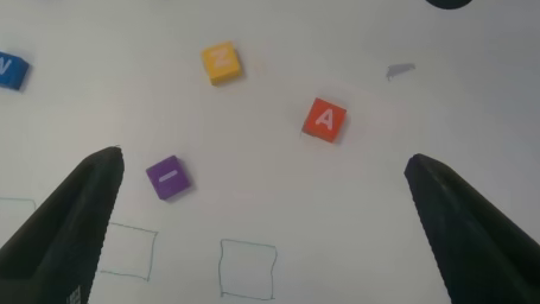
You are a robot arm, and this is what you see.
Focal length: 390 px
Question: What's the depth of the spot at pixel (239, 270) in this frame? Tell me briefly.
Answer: The spot at pixel (239, 270) sits about 33.7cm away.

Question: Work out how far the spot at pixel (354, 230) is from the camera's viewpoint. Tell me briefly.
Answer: About 35.0cm from the camera.

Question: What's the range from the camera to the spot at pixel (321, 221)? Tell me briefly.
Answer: It's about 35.0cm away.

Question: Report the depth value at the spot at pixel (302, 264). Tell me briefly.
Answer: 34.1cm or so.

